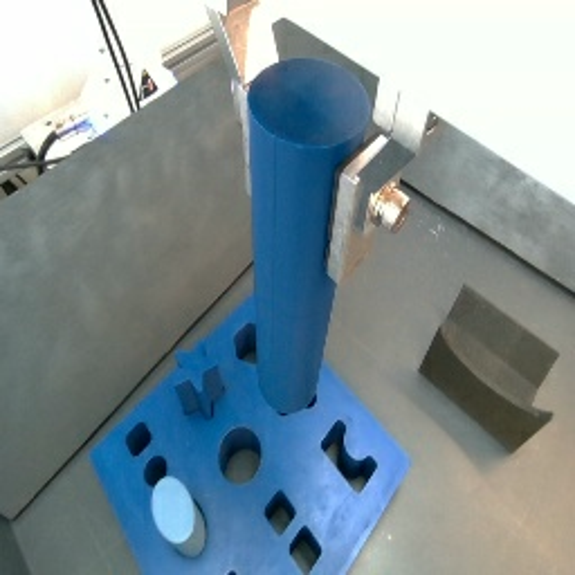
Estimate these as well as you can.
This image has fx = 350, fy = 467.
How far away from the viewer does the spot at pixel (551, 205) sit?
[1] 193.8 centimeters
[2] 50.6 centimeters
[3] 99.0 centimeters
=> 2
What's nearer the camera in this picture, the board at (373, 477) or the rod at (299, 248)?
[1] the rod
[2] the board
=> 1
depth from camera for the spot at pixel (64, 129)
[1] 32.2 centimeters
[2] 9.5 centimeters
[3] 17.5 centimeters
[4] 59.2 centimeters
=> 4
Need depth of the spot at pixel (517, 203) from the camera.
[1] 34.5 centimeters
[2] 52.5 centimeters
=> 2
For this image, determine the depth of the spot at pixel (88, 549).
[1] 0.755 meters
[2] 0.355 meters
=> 2
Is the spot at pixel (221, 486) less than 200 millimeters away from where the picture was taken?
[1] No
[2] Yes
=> 1
